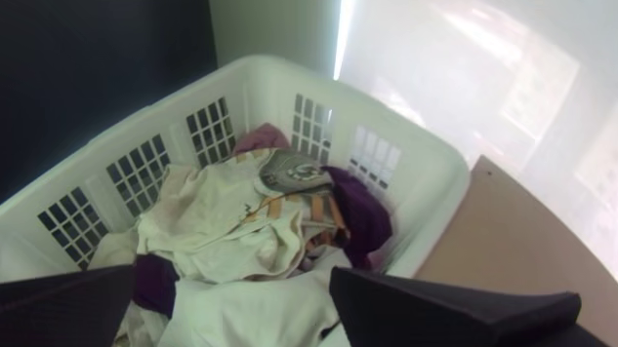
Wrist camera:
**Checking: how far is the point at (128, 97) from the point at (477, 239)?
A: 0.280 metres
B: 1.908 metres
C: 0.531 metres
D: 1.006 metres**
D

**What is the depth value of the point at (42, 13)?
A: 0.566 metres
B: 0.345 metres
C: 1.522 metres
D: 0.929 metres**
A

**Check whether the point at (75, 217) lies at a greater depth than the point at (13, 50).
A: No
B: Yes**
A

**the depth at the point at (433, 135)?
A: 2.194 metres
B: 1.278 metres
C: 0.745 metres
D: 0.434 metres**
D

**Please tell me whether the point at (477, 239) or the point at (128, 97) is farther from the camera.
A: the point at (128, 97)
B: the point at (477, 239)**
A

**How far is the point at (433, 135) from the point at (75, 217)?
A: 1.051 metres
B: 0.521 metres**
B

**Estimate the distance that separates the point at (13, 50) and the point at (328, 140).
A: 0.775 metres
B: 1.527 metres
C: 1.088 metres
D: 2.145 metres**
A

